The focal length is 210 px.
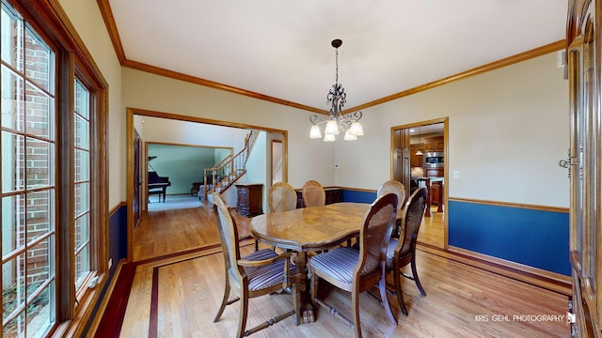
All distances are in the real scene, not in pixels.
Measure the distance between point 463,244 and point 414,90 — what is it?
95.6 inches

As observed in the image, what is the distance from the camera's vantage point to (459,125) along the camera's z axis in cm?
305

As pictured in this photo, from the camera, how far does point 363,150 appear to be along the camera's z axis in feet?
14.3

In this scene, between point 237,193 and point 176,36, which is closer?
point 176,36

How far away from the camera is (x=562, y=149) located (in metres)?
2.29

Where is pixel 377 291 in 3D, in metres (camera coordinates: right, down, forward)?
(0.75, 1.21, 2.10)

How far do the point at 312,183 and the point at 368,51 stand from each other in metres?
1.87

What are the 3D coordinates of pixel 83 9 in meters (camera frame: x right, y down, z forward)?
(-1.39, -1.02, 1.37)

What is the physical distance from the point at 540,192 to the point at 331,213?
2391 mm

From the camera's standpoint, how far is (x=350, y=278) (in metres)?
1.54

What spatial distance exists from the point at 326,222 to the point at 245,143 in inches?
217

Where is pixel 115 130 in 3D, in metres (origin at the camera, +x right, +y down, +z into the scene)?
(-2.03, -0.43, 2.34)

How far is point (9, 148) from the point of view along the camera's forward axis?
0.91 m

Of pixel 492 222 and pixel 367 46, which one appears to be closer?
pixel 367 46

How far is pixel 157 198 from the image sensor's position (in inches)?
350

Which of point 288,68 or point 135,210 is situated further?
point 135,210

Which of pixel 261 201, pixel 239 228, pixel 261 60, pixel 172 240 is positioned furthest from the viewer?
pixel 261 201

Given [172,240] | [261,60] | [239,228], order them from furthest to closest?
[239,228] > [172,240] > [261,60]

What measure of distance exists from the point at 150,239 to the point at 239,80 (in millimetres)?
2979

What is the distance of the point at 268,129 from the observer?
3.97m

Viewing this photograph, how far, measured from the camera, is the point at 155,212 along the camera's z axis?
5.77 meters

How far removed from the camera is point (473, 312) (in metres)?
1.81

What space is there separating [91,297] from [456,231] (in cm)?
407
